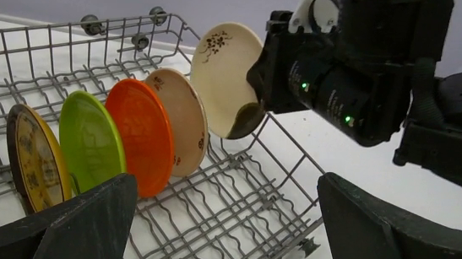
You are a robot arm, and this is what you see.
The remaining forward travel before the fingers are even with the lime green plate at (90, 142) is 165mm.
Relative to my fingers, the orange plate at (138, 112) is on my left.
Measured sideways from the fingers, the position of the lime green plate at (90, 142) is 171mm left.
The approach-axis offset between the TCP and the orange plate at (138, 112) is 206mm.
The axial distance from the jaws to the patterned dark gold plate at (41, 180) is 119mm.
In the pointing direction, the distance still to close between the jaws and the dish rack at (224, 224) is 122mm.
The horizontal offset in the image from the tool tip to the dish rack at (224, 224) is 17mm left.
The off-center distance of the patterned dark gold plate at (41, 180) from the gripper centerline is 218mm left.
